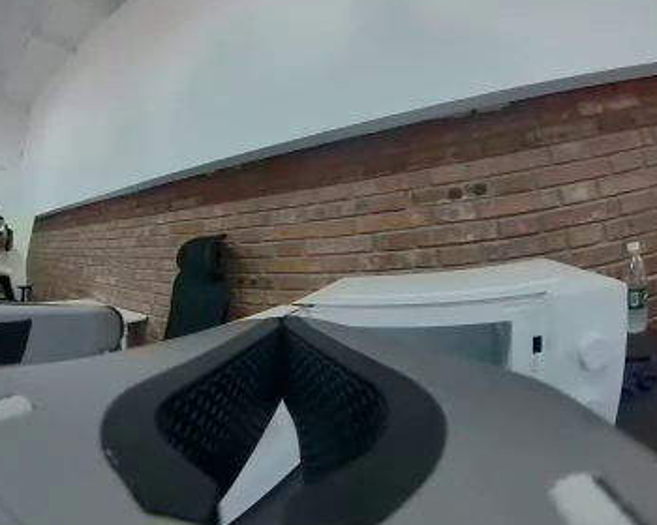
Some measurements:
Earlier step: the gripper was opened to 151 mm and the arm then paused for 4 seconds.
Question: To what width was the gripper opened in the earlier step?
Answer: 151 mm

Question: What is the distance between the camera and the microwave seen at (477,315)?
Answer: 36.1 cm

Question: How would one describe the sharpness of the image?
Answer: Somewhat soft and blurry

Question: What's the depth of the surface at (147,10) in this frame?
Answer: 110.8 cm

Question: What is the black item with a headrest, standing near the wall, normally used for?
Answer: Sitting on

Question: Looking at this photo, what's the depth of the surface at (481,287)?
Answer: 40.6 cm

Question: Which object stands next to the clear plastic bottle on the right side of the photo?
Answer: The bottle stands next to a white microwave.

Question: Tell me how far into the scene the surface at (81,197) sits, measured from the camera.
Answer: 145.0 cm

